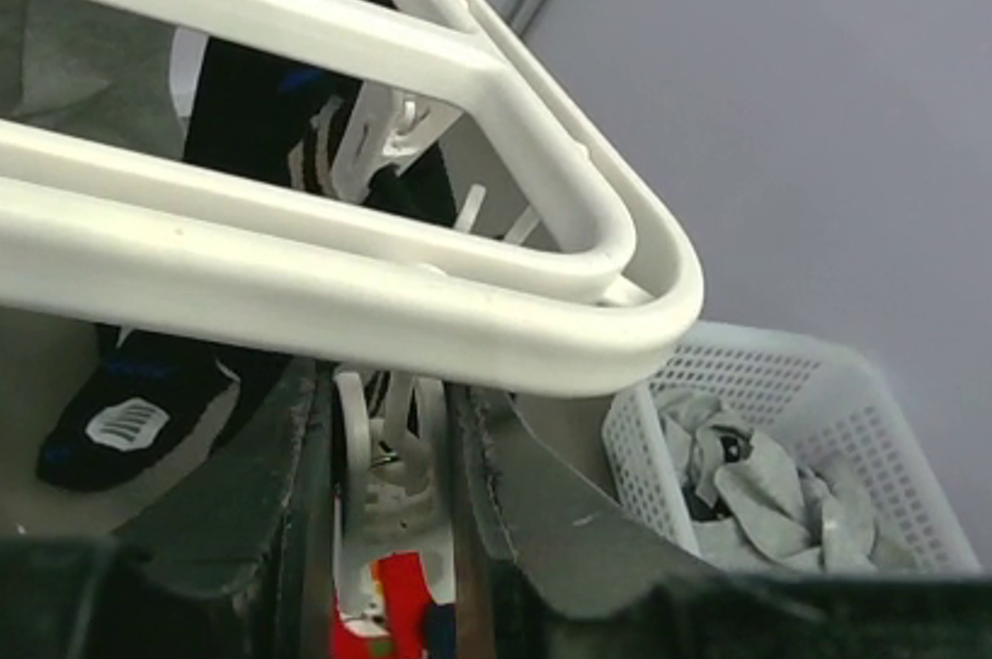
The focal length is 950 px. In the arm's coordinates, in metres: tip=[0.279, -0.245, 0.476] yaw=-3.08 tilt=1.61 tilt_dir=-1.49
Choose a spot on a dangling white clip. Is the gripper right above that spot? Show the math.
Dangling white clip: at (391, 461)
Going straight down, the gripper lands at: (396, 377)
Offset right in the picture ≈ 0.001 m
Offset up in the picture ≈ -0.013 m
Picture right, in the arm's axes = (cos(yaw), sin(yaw)) = (cos(-3.08), sin(-3.08)) = (-0.998, -0.062)
Picture up, in the arm's axes = (-sin(yaw), cos(yaw)) = (0.062, -0.998)
Move = offset right × picture right + offset up × picture up = 0.001 × (-0.998, -0.062) + (-0.013) × (0.062, -0.998) = (-0.002, 0.013) m
Goal = tip + move = (0.279, -0.245) + (-0.002, 0.013) = (0.277, -0.232) m
Length of the move = √((-0.002)² + 0.013²) = 0.013 m
Lined up (within 0.02 m)? 0.013 < 0.02, so yes
